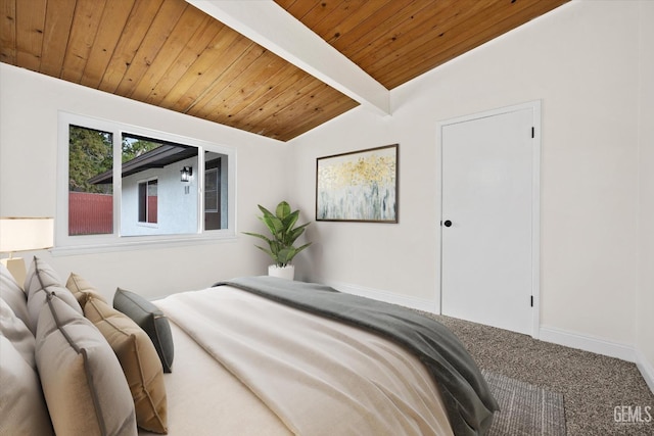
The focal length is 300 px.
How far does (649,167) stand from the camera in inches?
80.2

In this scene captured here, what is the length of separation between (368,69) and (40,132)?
3.11 metres

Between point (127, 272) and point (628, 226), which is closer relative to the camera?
point (628, 226)

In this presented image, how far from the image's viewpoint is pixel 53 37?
2.21 meters

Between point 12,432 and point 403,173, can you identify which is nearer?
point 12,432

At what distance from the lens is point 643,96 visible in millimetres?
2174

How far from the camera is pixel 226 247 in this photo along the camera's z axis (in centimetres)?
401

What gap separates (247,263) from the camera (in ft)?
14.0

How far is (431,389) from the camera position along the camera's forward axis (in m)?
1.13

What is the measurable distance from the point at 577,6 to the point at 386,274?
3.06m

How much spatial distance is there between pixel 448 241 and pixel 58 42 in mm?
3804

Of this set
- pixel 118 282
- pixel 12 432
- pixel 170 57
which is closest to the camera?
pixel 12 432

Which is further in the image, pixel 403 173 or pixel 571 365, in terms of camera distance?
pixel 403 173

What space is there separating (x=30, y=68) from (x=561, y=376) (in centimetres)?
471

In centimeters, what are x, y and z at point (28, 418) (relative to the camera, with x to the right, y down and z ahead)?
(-57, 38, 57)

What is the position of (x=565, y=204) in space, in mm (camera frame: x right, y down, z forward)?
(2041, -114, 2545)

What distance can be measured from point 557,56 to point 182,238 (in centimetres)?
420

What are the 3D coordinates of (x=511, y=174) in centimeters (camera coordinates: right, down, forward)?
(174, -41, 280)

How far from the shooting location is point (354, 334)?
4.24 ft

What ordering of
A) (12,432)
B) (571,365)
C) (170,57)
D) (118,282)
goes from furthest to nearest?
1. (118,282)
2. (170,57)
3. (571,365)
4. (12,432)

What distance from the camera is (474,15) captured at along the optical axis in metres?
2.56

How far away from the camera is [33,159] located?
2.54 metres

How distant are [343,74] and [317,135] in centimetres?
152
